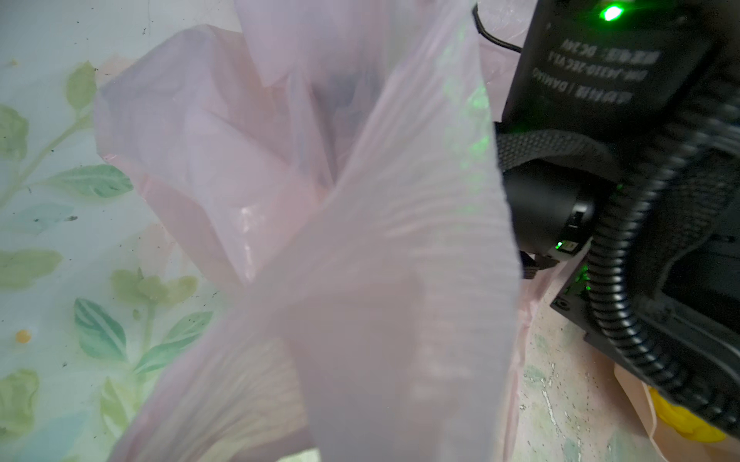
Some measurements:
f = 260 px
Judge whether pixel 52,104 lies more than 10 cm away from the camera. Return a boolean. true
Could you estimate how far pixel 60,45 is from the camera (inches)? 8.0 in
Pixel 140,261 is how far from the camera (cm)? 19.3 cm
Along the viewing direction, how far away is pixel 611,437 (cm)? 27.5 cm
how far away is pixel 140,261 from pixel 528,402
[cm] 36.4 cm
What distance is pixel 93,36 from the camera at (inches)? 8.3 in
